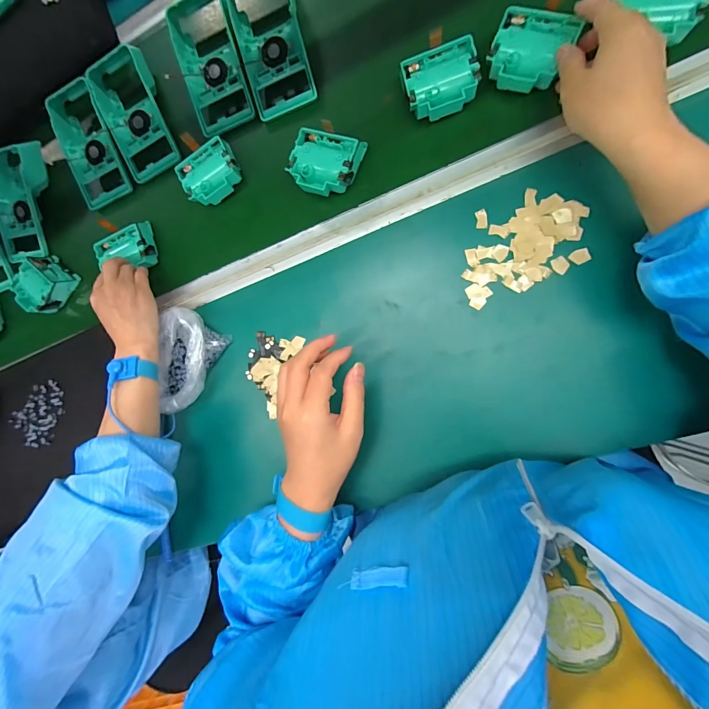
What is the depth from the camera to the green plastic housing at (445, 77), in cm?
40.4
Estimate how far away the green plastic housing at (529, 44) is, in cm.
37.1
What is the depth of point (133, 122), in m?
0.519
